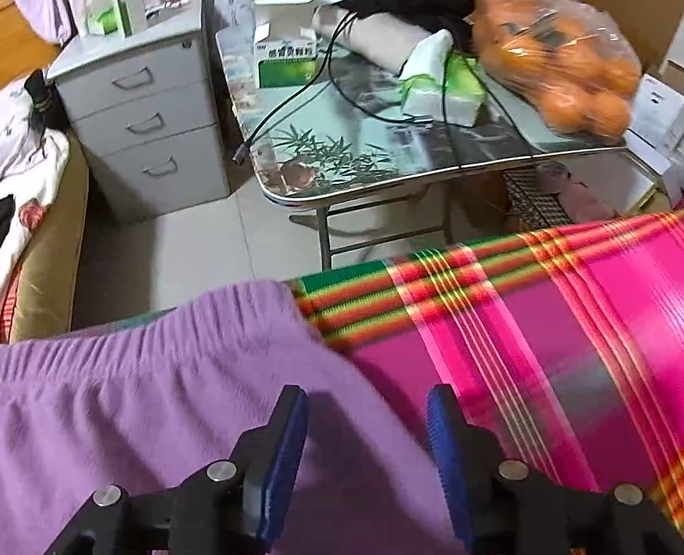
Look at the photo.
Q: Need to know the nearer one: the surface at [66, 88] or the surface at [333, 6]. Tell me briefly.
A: That's the surface at [333, 6].
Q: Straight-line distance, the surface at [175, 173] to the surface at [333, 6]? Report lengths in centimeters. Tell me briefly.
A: Somewhere around 70 cm.
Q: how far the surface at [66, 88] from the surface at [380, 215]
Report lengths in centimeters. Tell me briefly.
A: Around 94 cm, point to point.
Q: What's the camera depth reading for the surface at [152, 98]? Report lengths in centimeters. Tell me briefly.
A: 84 cm from the camera.
